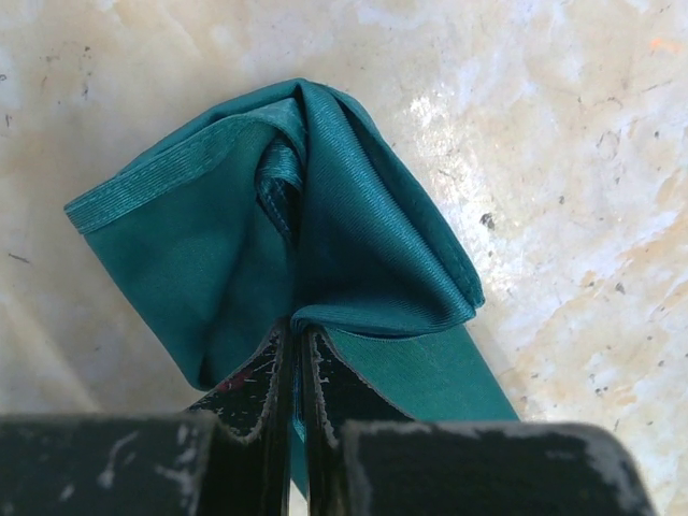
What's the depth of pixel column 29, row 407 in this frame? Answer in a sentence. Its depth is about 6.3 inches.
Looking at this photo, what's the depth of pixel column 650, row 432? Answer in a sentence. Its depth is about 7.5 inches.
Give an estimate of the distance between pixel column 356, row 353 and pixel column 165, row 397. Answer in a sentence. I'd say 2.8 inches.
